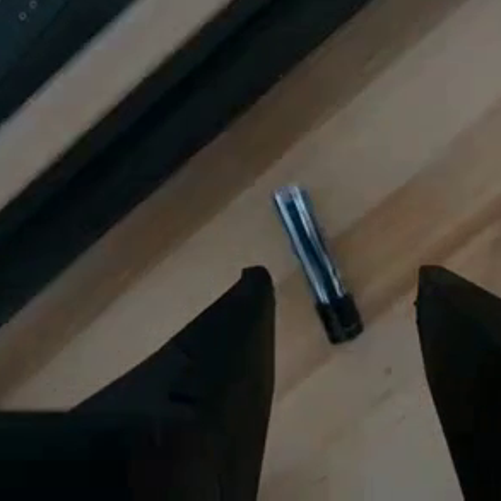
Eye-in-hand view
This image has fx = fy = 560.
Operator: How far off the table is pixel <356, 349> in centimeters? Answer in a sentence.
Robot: It's 0.0 cm up.
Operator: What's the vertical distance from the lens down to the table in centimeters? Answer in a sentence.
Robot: It's 15.0 cm up.
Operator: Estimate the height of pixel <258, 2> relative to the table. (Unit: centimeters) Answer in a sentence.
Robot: Its height is 1.7 cm.
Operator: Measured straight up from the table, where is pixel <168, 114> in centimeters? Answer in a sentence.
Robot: It's 1.5 cm up.
